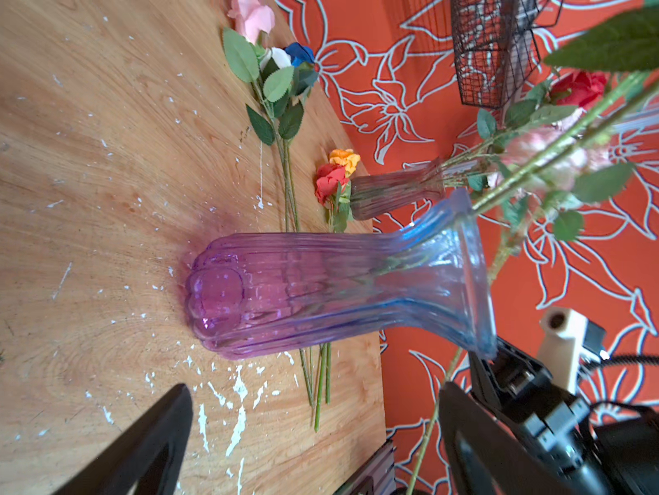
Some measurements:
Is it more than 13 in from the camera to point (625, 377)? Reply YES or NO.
YES
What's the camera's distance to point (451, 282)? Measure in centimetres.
That's 15.1 cm.
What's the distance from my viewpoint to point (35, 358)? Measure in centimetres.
14.3 cm, roughly.
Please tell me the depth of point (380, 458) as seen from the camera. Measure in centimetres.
About 63.9 cm from the camera.
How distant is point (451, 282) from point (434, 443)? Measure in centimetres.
approx 75.4 cm
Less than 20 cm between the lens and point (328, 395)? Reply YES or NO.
NO
